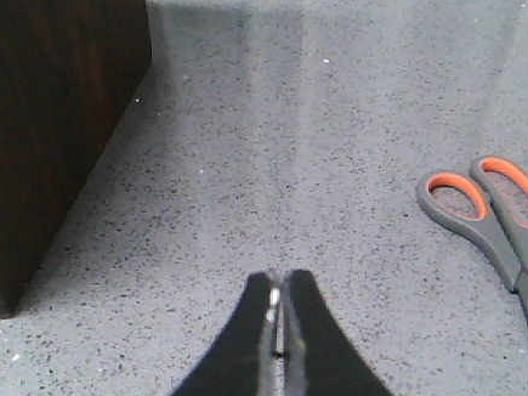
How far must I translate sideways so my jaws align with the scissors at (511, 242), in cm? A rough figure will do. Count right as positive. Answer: 13
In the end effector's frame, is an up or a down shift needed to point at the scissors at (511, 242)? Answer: down
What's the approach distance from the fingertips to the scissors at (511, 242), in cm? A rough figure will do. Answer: 20
